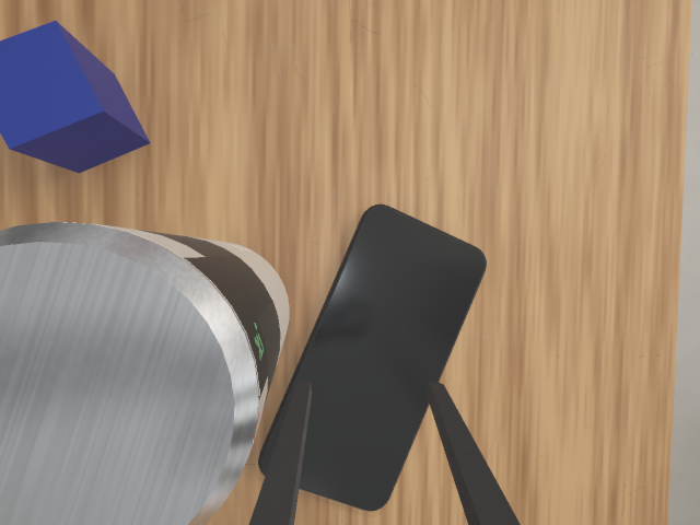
The distance between the lens and the phone at (378, 354) is 17.1 centimetres.
The distance from the camera to the can at (130, 372) is 6.1 centimetres.
In this image, the depth of point (38, 37) is roughly 12.2 centimetres.
